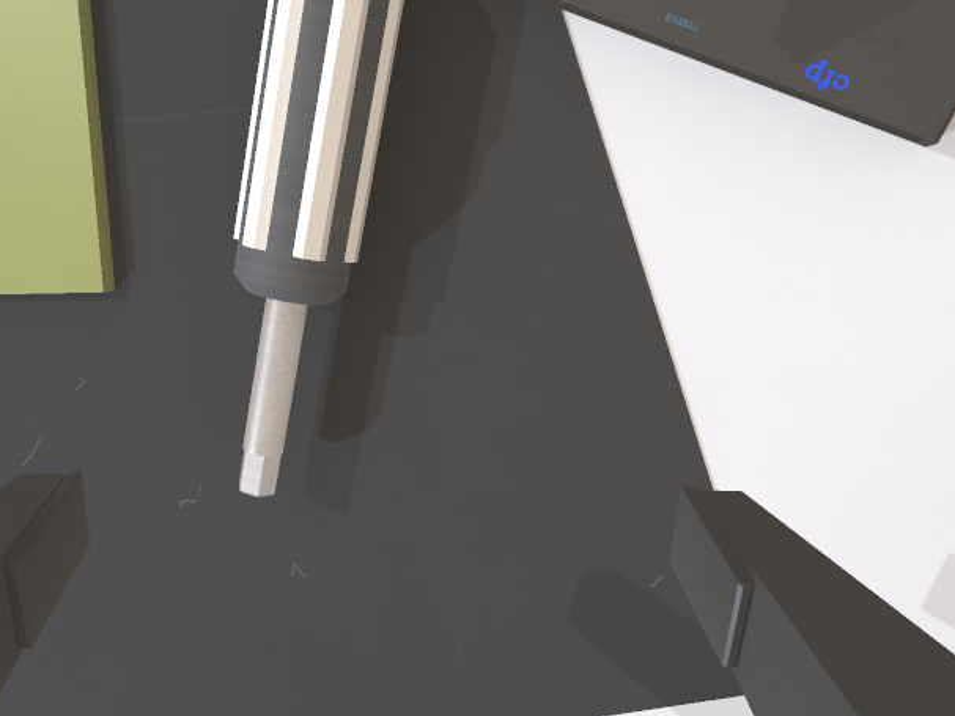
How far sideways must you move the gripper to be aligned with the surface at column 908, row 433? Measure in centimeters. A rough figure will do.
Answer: My estimate is 10 centimeters to the right.
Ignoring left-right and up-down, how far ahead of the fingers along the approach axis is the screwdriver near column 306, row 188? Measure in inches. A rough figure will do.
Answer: About 2 inches, forward only.
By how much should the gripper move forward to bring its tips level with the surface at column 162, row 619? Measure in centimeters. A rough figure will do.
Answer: About 7 centimeters, forward only.
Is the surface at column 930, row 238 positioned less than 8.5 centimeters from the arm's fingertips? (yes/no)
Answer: no
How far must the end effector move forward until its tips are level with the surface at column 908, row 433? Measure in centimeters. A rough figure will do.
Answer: About 4 centimeters.
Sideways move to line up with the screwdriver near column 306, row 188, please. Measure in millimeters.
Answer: About 15 millimeters to the left, I think.
